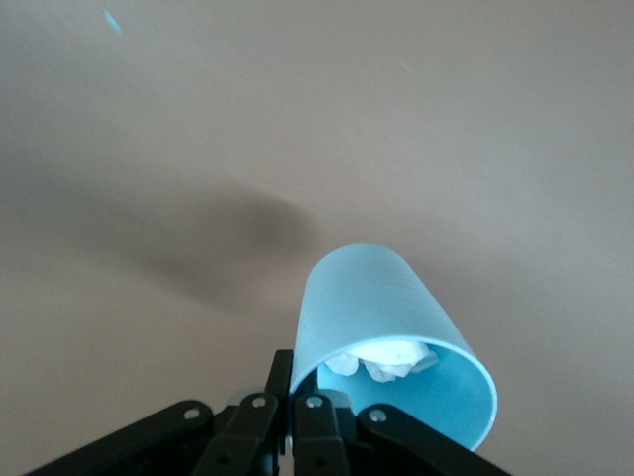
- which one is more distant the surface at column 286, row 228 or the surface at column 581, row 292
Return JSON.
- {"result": "surface at column 581, row 292"}
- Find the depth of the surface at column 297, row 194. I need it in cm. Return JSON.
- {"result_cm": 27}
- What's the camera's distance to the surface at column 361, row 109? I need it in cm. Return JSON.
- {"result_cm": 25}
